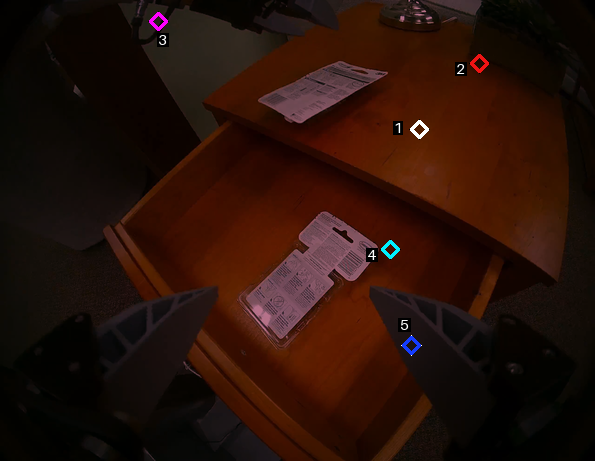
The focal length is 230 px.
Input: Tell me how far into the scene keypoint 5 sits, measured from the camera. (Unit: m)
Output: approx. 0.08 metres
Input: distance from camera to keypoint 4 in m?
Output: approx. 0.31 metres
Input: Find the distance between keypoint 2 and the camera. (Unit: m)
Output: approx. 0.32 metres
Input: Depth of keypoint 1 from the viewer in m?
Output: approx. 0.27 metres
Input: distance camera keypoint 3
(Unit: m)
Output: approx. 0.48 metres
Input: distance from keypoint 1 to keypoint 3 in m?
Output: approx. 0.72 metres
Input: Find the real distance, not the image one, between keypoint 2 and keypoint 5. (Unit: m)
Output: approx. 0.52 metres
